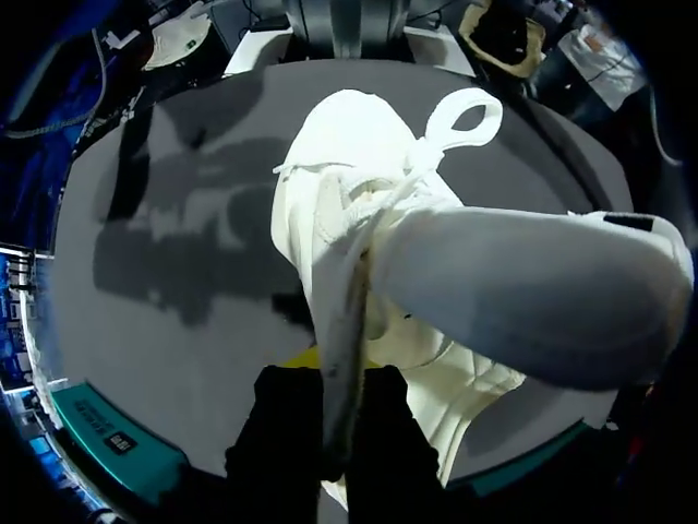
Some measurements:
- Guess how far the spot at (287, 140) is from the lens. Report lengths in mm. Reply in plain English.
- Close to 233 millimeters.
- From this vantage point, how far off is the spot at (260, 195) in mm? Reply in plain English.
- Approximately 229 millimeters.
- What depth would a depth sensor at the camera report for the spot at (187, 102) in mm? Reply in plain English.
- About 251 millimeters.
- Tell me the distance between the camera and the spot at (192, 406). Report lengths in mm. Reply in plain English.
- About 213 millimeters.
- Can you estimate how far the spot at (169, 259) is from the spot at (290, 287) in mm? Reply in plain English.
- That's roughly 167 millimeters.
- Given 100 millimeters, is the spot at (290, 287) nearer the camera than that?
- No
